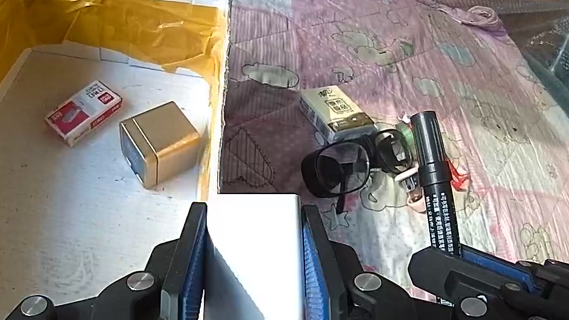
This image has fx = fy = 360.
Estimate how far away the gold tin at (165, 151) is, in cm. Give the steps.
Physical span ≈ 5.8 cm
Opposite edges: (145, 111), (176, 174)
Span in pixels = √((176 − 145)² + (174 − 111)²) = 70 px
Depth = focal length × physical span ÷ span in pixels = 360 × 5.8 ÷ 70 = 29.8 cm
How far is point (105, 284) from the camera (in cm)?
23.1
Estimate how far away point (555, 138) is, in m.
0.547
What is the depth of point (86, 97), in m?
0.318
